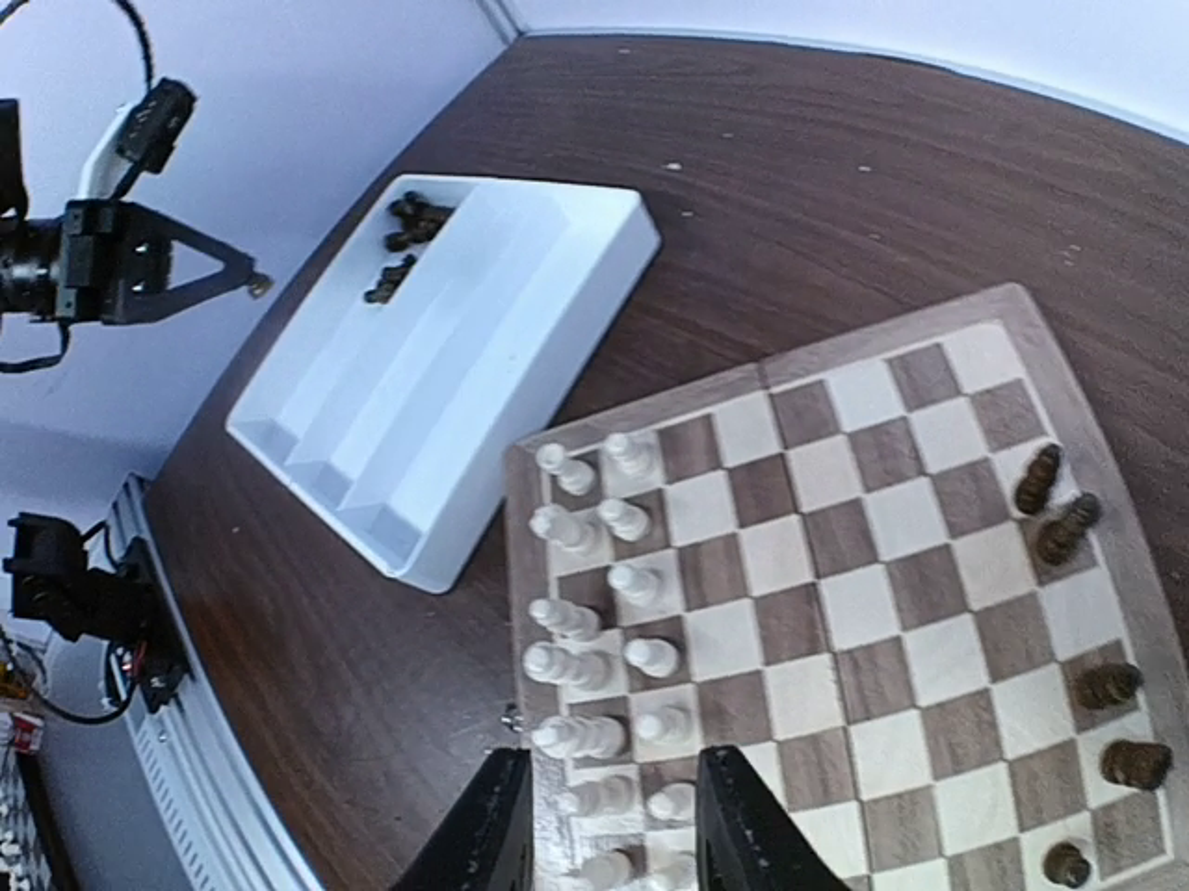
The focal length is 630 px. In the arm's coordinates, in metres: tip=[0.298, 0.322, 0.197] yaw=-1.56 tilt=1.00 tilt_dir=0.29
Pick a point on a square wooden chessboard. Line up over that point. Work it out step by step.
Square wooden chessboard: at (864, 617)
Going straight down, the gripper lands at: (785, 764)
Gap right in the image ≈ 0.041 m
Gap up in the image ≈ 0.055 m
Image right, in the arm's axes = (cos(yaw), sin(yaw)) = (cos(-1.56), sin(-1.56)) = (0.011, -1.000)
Image up, in the arm's axes = (-sin(yaw), cos(yaw)) = (1.000, 0.011)
Move = gap right · image right + gap up · image up = 0.041 · (0.011, -1.000) + 0.055 · (1.000, 0.011) = (0.055, -0.040) m
New position = tip + move = (0.298, 0.322) + (0.055, -0.040) = (0.353, 0.282) m
Length of the move = √(0.055² + (-0.040)²) = 0.068 m
Lined up before the move (within 0.02 m)? 0.068 ≥ 0.02, so no
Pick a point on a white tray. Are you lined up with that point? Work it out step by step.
White tray: at (385, 413)
Going straight down, the gripper lands at: (785, 764)
Gap right in the image ≈ -0.242 m
Gap up in the image ≈ 0.233 m
Image right, in the arm's axes = (cos(yaw), sin(yaw)) = (cos(-1.56), sin(-1.56)) = (0.011, -1.000)
Image up, in the arm's axes = (-sin(yaw), cos(yaw)) = (1.000, 0.011)
Move = gap right · image right + gap up · image up = -0.242 · (0.011, -1.000) + 0.233 · (1.000, 0.011) = (0.230, 0.245) m
New position = tip + move = (0.298, 0.322) + (0.230, 0.245) = (0.528, 0.567) m
Length of the move = √(0.230² + 0.245²) = 0.336 m
Lined up (within 0.02 m)? 0.336 ≥ 0.02, so no
